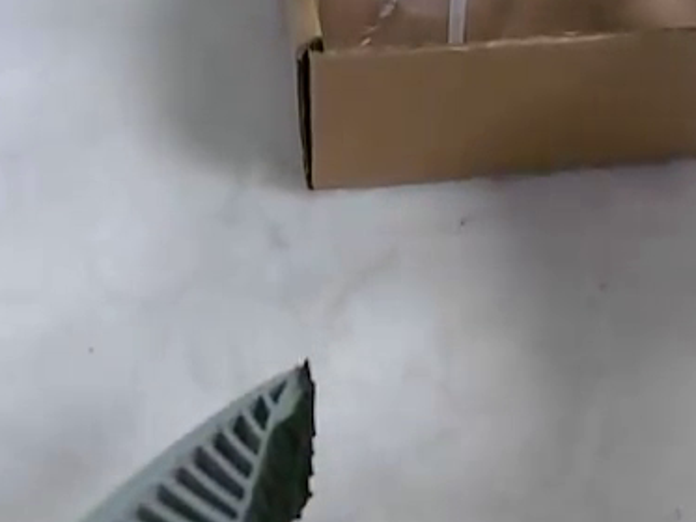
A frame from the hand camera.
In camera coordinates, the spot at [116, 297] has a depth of 7.4 in.
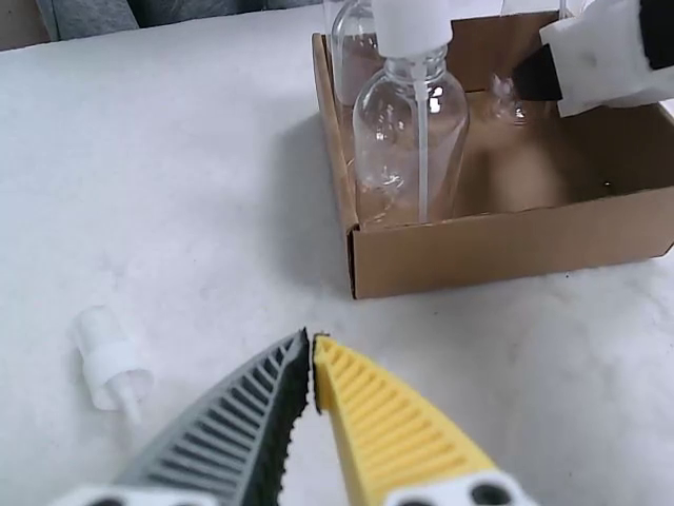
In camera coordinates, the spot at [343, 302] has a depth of 8.6 in.
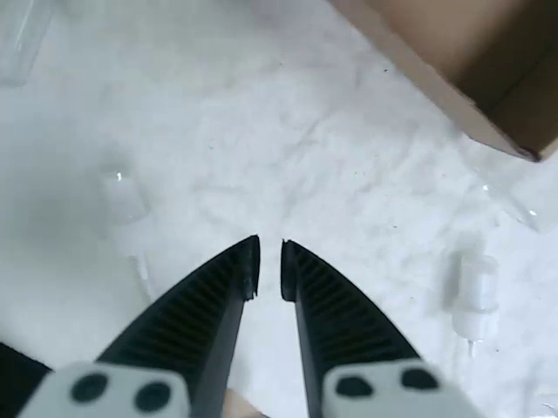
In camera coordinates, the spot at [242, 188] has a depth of 7.9 in.
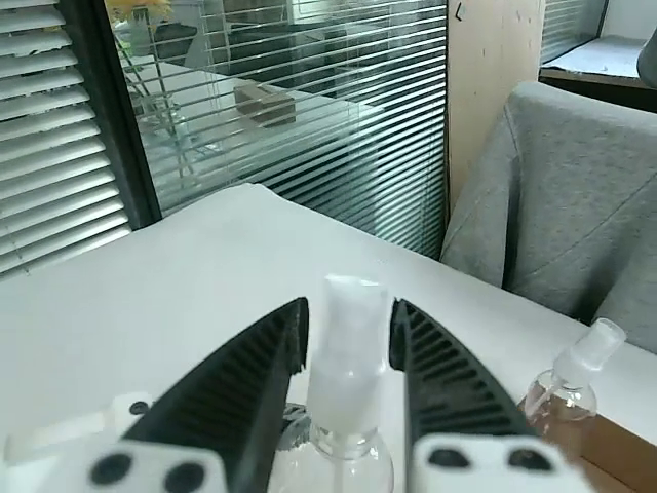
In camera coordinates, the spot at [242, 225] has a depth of 26.4 in.
